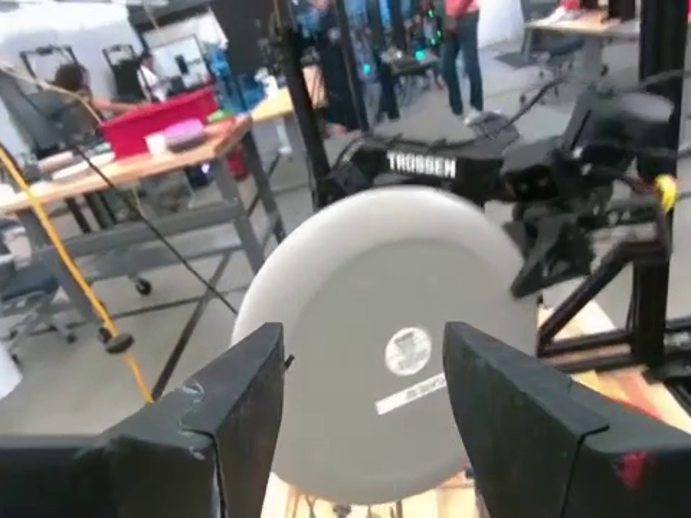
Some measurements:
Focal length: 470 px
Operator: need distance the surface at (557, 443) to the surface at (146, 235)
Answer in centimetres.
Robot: I get 258.6 centimetres.
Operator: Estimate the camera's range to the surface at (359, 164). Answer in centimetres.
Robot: The depth is 60.5 centimetres.
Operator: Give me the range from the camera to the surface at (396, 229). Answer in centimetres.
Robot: It's about 34.3 centimetres away.
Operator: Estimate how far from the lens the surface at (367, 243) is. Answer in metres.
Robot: It's roughly 0.337 metres from the lens.
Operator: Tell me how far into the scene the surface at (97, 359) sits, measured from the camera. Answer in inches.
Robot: 105.2 inches or so.
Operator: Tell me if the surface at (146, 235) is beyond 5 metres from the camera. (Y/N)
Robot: N
